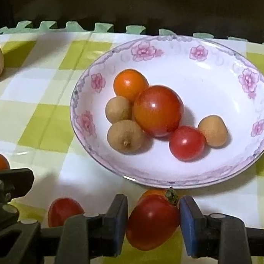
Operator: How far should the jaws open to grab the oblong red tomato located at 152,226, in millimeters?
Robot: 23 millimeters.
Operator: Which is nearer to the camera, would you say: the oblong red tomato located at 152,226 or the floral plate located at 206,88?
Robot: The oblong red tomato.
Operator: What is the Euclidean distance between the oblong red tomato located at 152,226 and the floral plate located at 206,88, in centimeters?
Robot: 18.9 centimeters.
